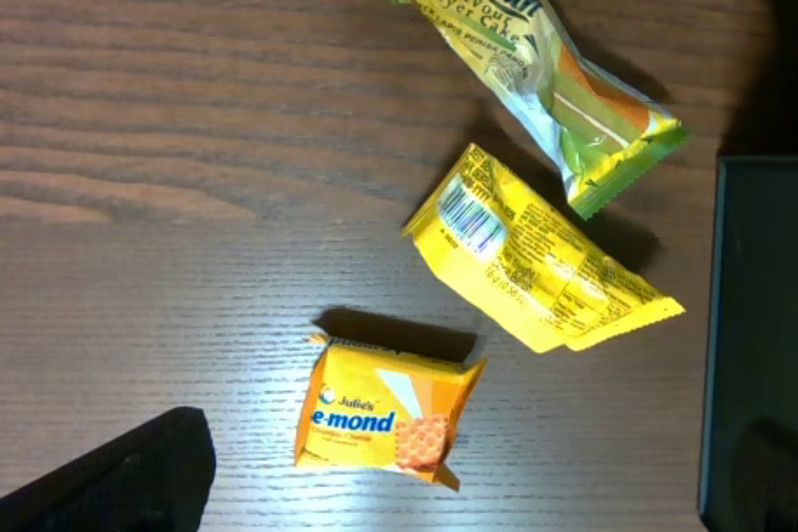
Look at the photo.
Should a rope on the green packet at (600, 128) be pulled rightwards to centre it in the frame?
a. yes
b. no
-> b. no
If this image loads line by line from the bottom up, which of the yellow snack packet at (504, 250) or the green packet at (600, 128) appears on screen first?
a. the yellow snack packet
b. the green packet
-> a. the yellow snack packet
